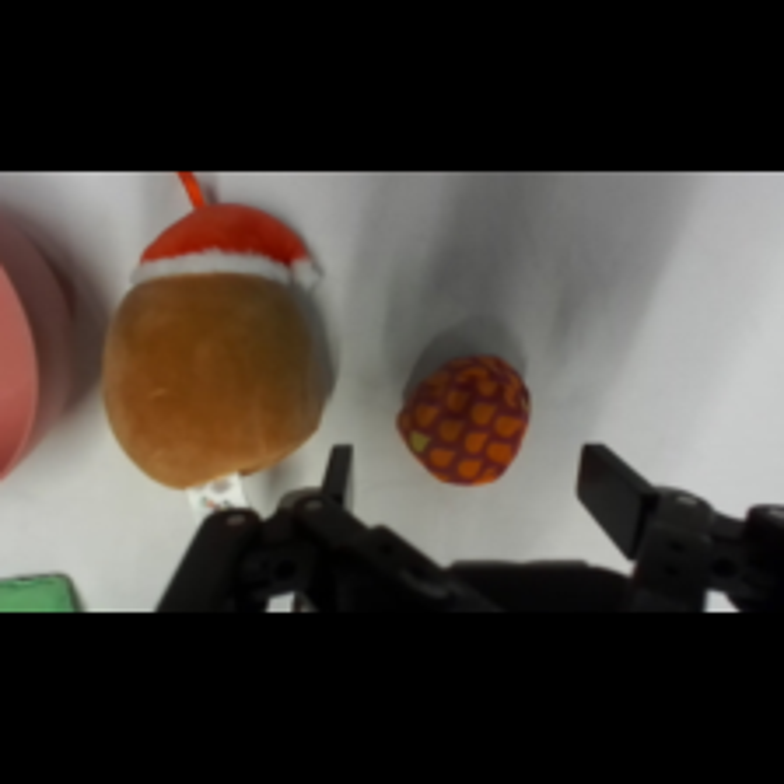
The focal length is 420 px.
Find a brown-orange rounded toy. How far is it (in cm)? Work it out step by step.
Pixel: (467, 421)
Opposite edges: (425, 467), (516, 375)
Apparent size = √((516 − 425)² + (467 − 375)²) = 129 px
Actual size ≈ 6.3 cm
Depth = focal length × actual size ÷ apparent size = 420 × 6.3 ÷ 129 = 20.5 cm
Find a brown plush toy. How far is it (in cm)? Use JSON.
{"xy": [211, 369], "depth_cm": 16.7}
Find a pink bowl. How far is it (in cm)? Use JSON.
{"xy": [36, 323], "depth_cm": 18.0}
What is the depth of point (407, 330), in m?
0.236
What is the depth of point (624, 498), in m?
0.122
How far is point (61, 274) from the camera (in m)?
0.227
